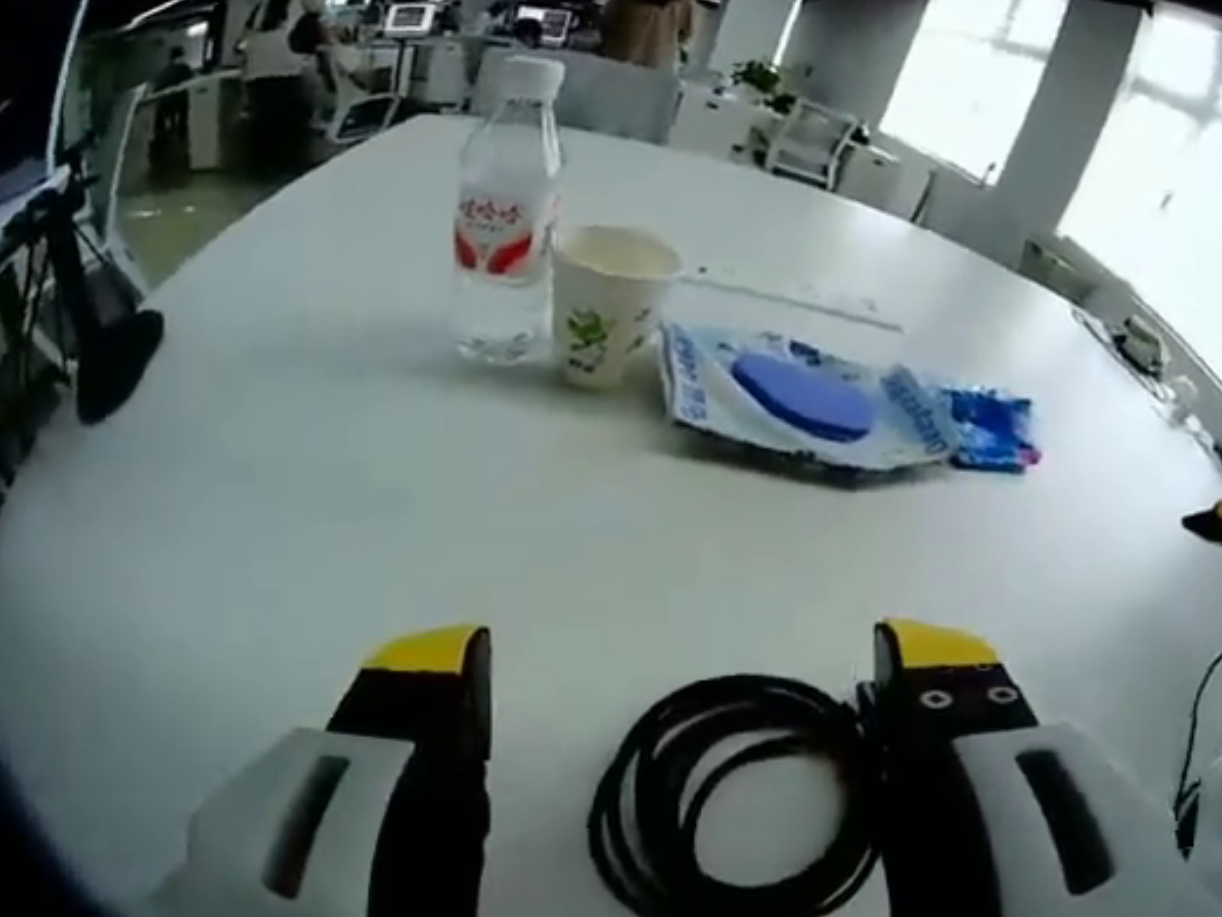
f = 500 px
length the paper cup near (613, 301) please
9.3 centimetres
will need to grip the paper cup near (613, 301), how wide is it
5.7 centimetres
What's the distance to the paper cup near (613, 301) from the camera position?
24.6 centimetres
